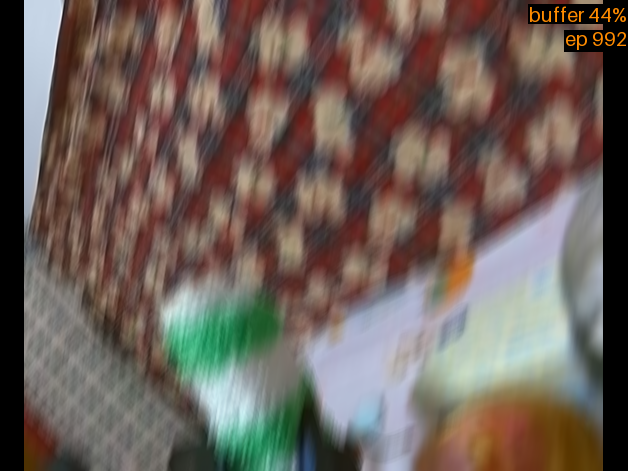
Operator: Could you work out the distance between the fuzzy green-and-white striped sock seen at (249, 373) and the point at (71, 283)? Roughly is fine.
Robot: 1186 millimeters
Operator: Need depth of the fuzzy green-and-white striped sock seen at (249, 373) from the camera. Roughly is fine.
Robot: 95 millimeters
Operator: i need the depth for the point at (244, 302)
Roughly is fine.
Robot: 107 millimeters
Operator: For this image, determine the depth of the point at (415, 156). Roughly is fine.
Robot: 439 millimeters
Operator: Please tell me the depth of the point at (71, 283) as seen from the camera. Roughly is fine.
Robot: 1020 millimeters
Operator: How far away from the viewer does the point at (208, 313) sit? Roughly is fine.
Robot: 101 millimeters
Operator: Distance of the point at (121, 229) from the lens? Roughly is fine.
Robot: 765 millimeters
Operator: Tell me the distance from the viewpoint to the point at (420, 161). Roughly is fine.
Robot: 441 millimeters
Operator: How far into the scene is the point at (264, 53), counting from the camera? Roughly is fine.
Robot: 434 millimeters
